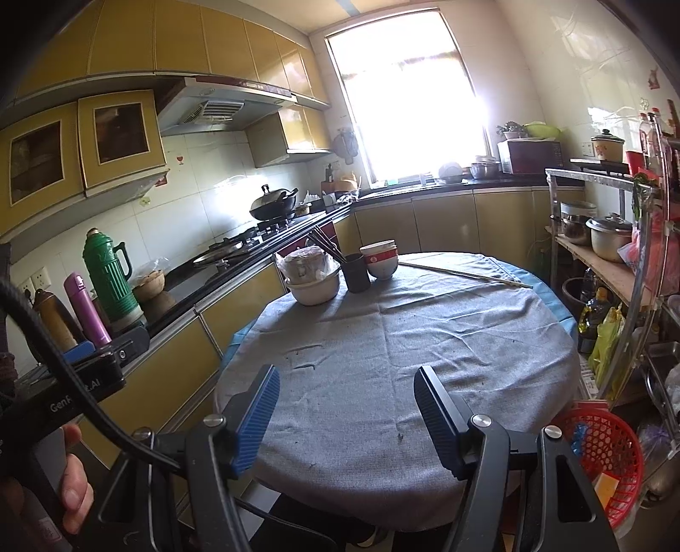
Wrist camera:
How far from the camera would you say the red-banded bowl is (centimeters)? Reply in plain English.
=> Around 80.0 cm.
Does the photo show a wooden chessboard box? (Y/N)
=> N.
Locate a round tabletop and estimate the distance from the camera (centimeters).
=> 426,339, 52.4 cm
Not the pixel distance, the real one: how far is the surface at 196,151 from the thin stick near 462,273 (centimeters)? Reply in plain English.
=> Straight line: 157.4 cm.
Does the photo show a dark cup? (Y/N)
=> Y.
